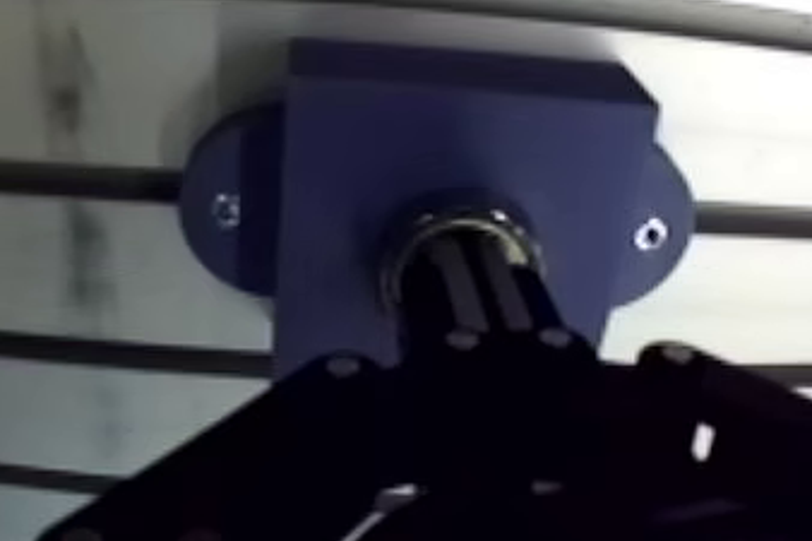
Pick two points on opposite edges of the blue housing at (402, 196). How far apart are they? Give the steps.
True size ~ 11.3 cm
Edge pixels: (181, 218), (676, 169)
Apparent size = sqrt((676 - 181)**2 + (218 - 169)**2) = 497 px
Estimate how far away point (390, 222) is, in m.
0.19
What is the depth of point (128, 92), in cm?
20.1
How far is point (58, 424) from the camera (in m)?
0.25
